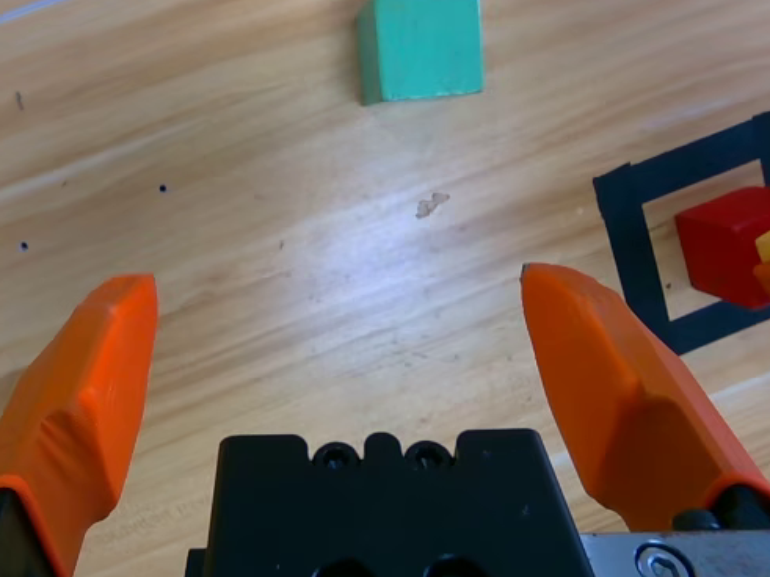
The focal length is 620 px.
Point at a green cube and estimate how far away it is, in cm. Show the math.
Pixel: (424, 44)
Endpoints: (358, 48), (481, 40)
Apparent size = √((481 - 358)² + (48 - 40)²) = 123 px
True size ≈ 5.0 cm
Depth = focal length · true size / apparent size = 620 · 5.0 / 123 = 25.2 cm
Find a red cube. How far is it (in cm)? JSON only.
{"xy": [728, 240], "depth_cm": 26.6}
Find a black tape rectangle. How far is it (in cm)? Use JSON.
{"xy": [628, 231], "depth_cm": 29.6}
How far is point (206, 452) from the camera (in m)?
0.299
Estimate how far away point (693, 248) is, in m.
0.291
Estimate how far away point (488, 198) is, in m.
0.287
